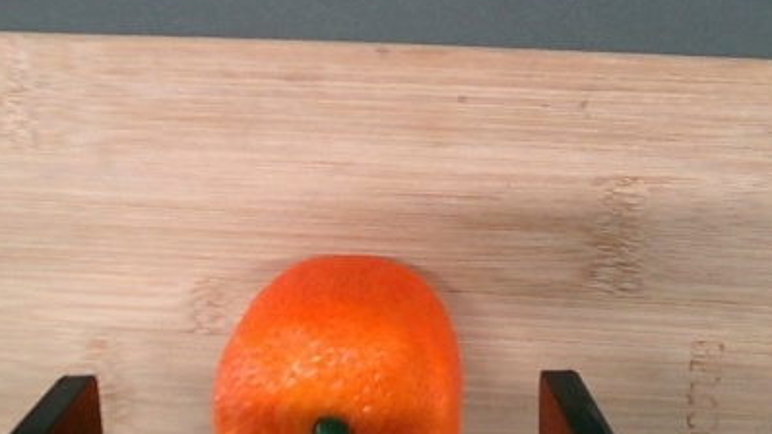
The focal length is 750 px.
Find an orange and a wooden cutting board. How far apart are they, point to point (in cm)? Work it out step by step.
Orange: at (340, 380), depth ≈ 17.7 cm
Wooden cutting board: at (0, 212), depth ≈ 23.5 cm
Gap across the image ≈ 11.4 cm
Depth gap = 23.5 - 17.7 = 5.8 cm
Straight-line distance = √(gap across the image² + depth gap²) = √(11.4² + 5.8²) = 12.8 cm
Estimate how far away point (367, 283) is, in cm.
20.1
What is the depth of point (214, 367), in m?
0.238
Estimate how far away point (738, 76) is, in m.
0.215
